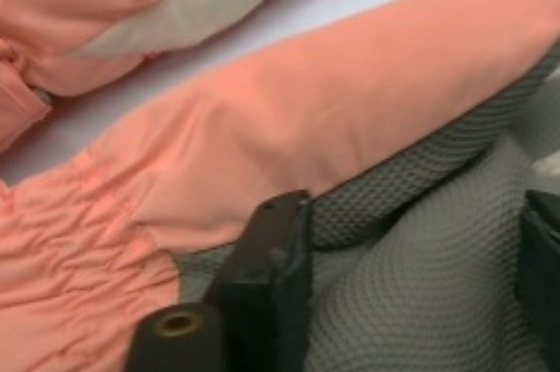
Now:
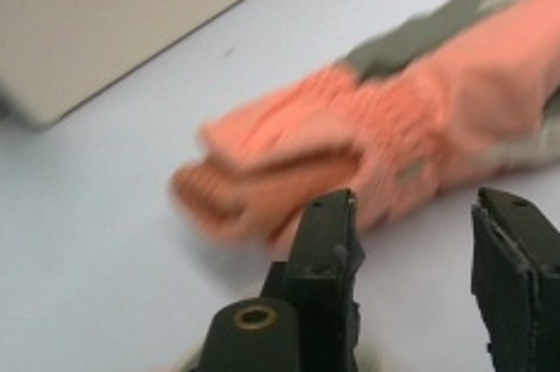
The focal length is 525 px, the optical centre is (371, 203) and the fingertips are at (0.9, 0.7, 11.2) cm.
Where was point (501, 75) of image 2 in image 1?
out of view
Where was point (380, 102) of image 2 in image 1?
out of view
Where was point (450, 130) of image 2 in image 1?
[13, 17]
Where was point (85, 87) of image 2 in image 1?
out of view
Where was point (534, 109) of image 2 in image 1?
out of view
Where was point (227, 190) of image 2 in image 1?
out of view
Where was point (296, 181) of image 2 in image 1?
out of view
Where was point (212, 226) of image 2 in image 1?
out of view
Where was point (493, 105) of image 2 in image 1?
out of view
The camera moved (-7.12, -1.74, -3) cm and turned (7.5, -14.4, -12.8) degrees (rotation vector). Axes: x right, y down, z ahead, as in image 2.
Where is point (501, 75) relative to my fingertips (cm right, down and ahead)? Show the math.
Same point in image 1: out of view, so can't triangulate
Depth by eye ≈ 18.0 cm
Right of the camera = (x - centre x) * depth / focal length = (501 - 371) * 18.0 / 525 = 4.5 cm
Down from the camera = (y - centre y) * depth / focal length = (75 - 203) * 18.0 / 525 = -4.4 cm
From the fingertips = (right, down, depth) - fingertips = (4.5, -4.4, 18.0) - (0.9, 0.7, 11.2) = (3.6, -5.1, 6.8) cm
Would closing now pinch that exact spot? no
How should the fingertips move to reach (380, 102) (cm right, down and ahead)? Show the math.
Same point in image 1: out of view, so can't triangulate
Depth by eye ≈ 18.4 cm
Right of the camera = (x - centre x) * depth / focal length = (380 - 371) * 18.4 / 525 = 0.3 cm
Down from the camera = (y - centre y) * depth / focal length = (102 - 203) * 18.4 / 525 = -3.5 cm
From the fingertips = (right, down, depth) - fingertips = (0.3, -3.5, 18.4) - (0.9, 0.7, 11.2) = (-0.6, -4.2, 7.2) cm
Would closing now pinch that exact spot? no
